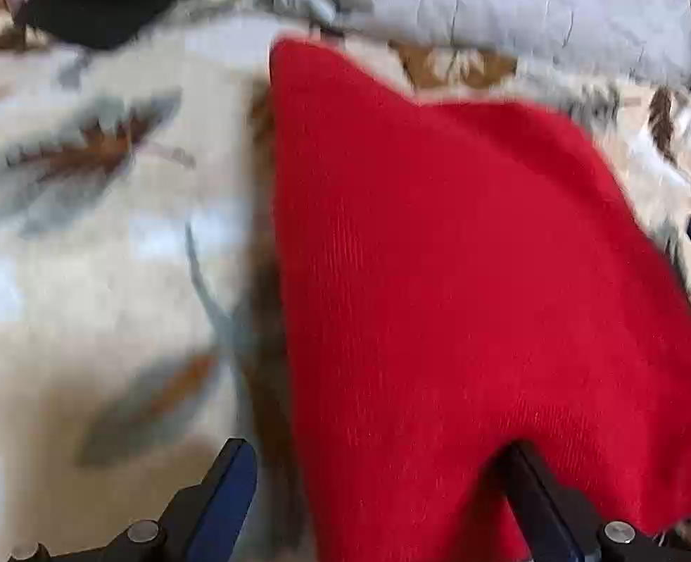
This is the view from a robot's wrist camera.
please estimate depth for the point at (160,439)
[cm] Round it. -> Close to 14 cm.
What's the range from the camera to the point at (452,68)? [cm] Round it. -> It's about 34 cm away.
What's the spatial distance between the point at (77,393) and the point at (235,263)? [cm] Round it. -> About 9 cm apart.
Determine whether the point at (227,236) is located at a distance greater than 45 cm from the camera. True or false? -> False
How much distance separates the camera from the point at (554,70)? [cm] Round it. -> That's 36 cm.
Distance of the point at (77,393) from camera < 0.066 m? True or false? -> False
